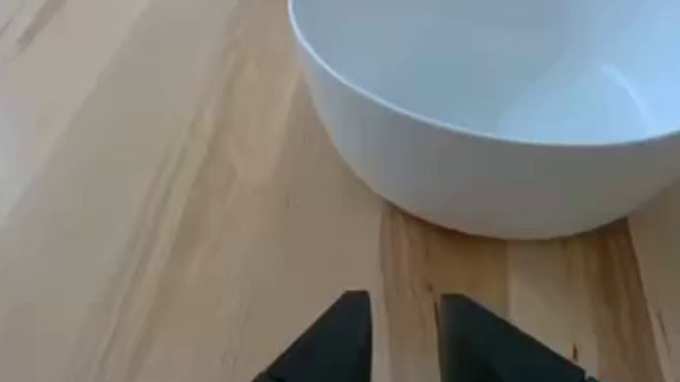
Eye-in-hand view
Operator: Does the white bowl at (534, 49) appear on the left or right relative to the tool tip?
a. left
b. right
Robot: b.
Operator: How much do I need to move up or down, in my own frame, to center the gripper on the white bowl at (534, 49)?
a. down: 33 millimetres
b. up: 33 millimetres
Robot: b.
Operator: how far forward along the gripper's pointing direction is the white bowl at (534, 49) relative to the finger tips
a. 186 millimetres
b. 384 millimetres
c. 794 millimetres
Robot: a.
